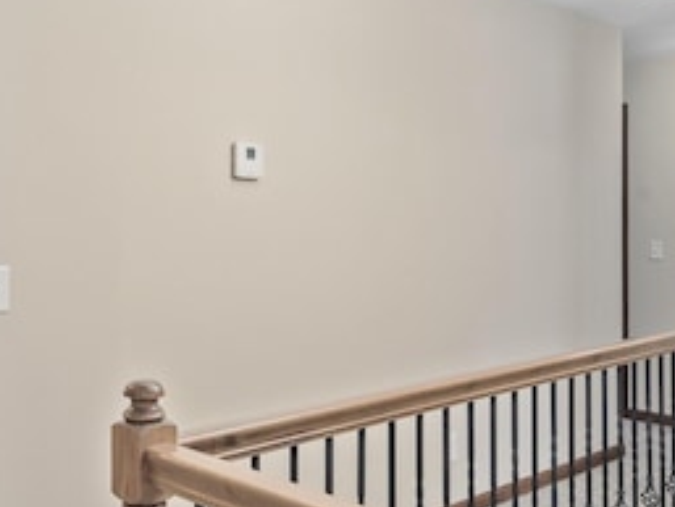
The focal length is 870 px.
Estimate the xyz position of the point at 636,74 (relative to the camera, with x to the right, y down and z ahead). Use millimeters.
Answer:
(1862, -1146, 5936)

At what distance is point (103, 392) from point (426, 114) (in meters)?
1.86

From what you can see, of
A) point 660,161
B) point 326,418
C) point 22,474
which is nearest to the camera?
point 326,418

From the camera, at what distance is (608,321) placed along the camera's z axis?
493 cm

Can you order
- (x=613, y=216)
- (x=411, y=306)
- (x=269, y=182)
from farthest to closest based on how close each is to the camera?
(x=613, y=216) → (x=411, y=306) → (x=269, y=182)

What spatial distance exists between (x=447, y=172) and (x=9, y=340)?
2.13 meters

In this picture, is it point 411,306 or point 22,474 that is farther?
point 411,306

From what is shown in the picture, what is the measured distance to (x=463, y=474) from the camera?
152 inches

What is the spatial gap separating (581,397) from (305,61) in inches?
101

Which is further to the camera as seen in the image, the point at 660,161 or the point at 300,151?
the point at 660,161

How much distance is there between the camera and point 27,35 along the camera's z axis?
86.9 inches

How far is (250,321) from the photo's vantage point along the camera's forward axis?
2883 mm

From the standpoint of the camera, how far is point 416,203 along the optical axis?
361cm

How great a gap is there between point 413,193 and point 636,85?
9.64ft

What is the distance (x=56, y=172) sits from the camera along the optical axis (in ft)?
7.51

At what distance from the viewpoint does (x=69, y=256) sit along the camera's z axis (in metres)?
2.33

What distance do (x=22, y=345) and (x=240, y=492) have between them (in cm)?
121

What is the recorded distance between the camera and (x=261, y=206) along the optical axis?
2.92 metres

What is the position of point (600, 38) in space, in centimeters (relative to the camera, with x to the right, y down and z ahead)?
(133, -113, 481)

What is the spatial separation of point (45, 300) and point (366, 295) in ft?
4.58

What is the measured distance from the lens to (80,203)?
235 centimetres

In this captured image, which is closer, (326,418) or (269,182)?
(326,418)

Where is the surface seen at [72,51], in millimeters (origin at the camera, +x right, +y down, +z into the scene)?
(-732, -559, 2317)
